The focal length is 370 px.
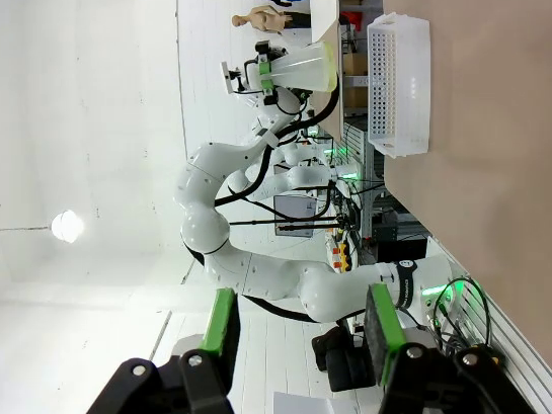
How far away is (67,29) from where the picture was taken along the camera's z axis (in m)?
3.655

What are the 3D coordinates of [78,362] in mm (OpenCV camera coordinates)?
(-1860, 1451, 2874)

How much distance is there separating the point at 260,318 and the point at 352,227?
186.5cm

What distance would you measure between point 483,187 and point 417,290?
433 millimetres

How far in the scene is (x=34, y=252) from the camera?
4.391 meters

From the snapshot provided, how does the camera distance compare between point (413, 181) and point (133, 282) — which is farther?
point (133, 282)

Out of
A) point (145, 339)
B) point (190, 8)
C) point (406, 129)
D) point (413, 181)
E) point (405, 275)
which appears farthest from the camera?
point (190, 8)

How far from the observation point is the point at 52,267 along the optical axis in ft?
14.193

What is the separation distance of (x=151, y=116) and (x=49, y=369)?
3007mm

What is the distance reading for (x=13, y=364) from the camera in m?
2.692

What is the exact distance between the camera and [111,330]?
3.329 m

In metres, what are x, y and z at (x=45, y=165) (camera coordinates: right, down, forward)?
(-3.111, -0.558, 4.240)

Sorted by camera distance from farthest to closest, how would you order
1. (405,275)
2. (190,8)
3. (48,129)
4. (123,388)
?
(48,129) → (190,8) → (405,275) → (123,388)

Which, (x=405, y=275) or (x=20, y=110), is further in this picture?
(x=20, y=110)

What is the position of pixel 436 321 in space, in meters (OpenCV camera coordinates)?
(0.402, 0.290, 0.835)

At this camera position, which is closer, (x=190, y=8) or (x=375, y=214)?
(x=375, y=214)

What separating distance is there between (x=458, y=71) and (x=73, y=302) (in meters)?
4.347

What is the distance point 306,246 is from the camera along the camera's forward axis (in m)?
3.492

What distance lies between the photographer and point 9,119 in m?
3.785

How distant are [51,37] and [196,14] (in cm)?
193.7

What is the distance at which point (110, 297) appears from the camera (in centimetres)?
384.3

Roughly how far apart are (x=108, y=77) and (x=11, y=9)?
6.010 ft

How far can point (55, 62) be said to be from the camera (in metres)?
3.789
